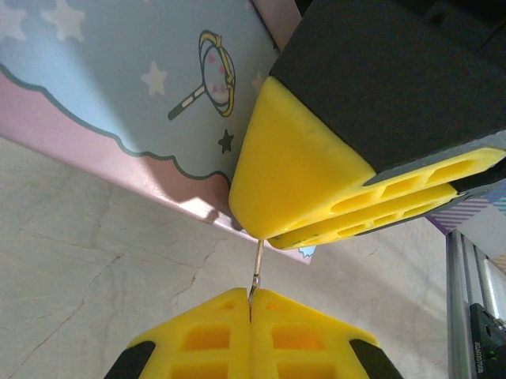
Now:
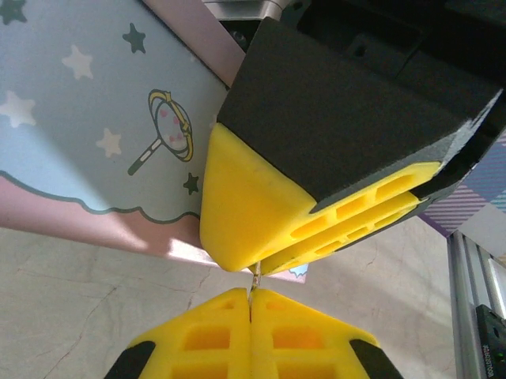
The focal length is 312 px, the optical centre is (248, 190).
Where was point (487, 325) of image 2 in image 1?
[480, 323]
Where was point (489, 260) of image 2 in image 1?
[485, 260]
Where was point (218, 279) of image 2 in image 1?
[223, 256]
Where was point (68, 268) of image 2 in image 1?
[72, 232]
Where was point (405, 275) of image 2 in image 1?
[404, 269]
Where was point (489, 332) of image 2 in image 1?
[481, 330]
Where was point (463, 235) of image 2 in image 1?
[462, 234]
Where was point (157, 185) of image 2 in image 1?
[196, 142]
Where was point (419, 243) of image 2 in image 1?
[419, 238]
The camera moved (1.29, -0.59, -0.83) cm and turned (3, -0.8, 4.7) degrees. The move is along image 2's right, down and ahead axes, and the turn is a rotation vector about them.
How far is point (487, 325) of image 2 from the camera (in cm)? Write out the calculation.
In image 1: (480, 323)
Lens distortion: small
Corrected for the turn = (480, 323) rotated by (-3, 0.8, -4.7) degrees = (503, 324)
Disparity in x = 503 - 487 = 16 px
Pixels from centre = 503 - 248 = 255 px
Depth = (focal length * move right - pixels from centre * move ahead) / disparity = (312 * 1.29 - 255 * (-0.83)) / 16 = (402.48 - (-211.65)) / 16 = 614.13 / 16 = 38.4 cm
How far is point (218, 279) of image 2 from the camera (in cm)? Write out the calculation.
In image 1: (223, 256)
Lens distortion: small
Corrected for the turn = (223, 256) rotated by (-3, 0.8, -4.7) degrees = (233, 275)
Disparity in x = 233 - 218 = 15 px
Pixels from centre = 233 - 248 = -15 px
Depth = (focal length * move right - pixels from centre * move ahead) / disparity = (312 * 1.29 - (-15) * (-0.83)) / 15 = (402.48 - 12.45) / 15 = 390.03 / 15 = 26.0 cm
